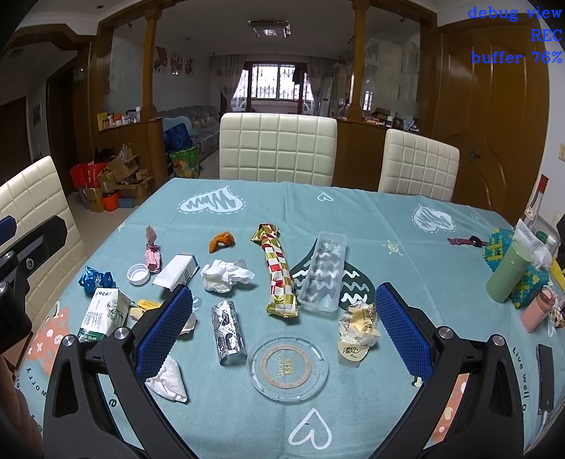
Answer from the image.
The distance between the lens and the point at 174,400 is 16 centimeters.
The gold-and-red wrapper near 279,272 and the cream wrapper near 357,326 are 13 centimeters apart.
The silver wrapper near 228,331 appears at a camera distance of 23 centimeters.
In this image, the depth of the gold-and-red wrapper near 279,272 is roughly 29 centimeters.
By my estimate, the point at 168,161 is 236 centimeters from the camera.
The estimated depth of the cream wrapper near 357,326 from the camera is 25 centimeters.
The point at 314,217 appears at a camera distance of 50 centimeters.
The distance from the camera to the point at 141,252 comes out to 36 centimeters.
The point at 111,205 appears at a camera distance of 189 centimeters.
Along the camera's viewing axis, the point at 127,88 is 175 centimeters out.
